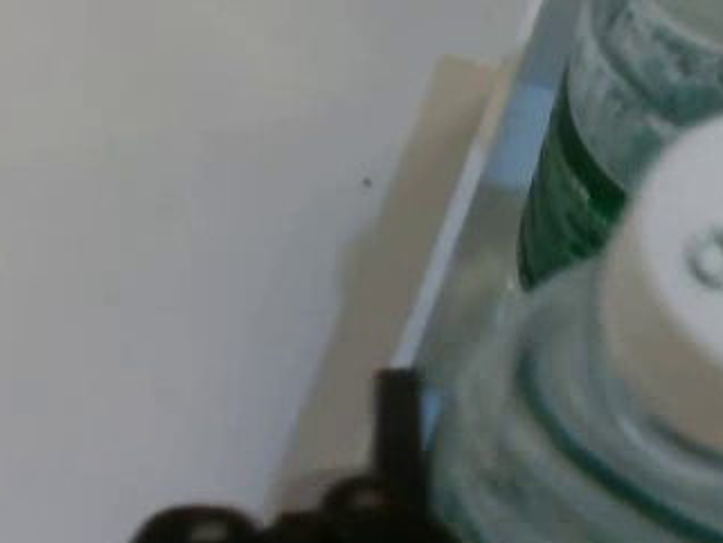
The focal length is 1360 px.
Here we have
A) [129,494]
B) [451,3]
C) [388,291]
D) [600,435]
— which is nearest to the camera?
[600,435]

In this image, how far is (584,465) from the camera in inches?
6.18

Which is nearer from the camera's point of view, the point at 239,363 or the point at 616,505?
the point at 616,505

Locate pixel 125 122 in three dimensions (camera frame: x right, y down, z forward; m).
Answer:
(-0.061, -0.038, 0.350)

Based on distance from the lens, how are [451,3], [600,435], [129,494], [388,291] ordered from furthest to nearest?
[451,3]
[388,291]
[129,494]
[600,435]

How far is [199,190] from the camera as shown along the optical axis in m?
0.341

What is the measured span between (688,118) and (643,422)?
0.263 feet

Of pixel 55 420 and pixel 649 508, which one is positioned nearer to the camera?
pixel 649 508

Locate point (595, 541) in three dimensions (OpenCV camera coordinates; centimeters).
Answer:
(2.7, 3.1, 16.0)

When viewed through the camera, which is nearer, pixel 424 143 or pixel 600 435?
pixel 600 435

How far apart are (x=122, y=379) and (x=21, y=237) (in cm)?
4.6

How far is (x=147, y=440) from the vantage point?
1.019 ft

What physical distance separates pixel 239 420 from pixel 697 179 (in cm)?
18.9

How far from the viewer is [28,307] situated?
0.324m

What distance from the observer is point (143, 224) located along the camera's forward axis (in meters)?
0.336

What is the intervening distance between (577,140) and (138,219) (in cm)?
13.4

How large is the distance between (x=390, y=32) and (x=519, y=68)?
0.338 ft

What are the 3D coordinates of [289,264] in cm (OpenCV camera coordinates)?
(-1.8, -0.2, 33.3)

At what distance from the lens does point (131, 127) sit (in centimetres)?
34.9

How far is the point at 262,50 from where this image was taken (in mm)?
362

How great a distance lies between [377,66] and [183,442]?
11.6 cm

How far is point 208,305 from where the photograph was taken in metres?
0.327

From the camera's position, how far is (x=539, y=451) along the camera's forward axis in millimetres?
160
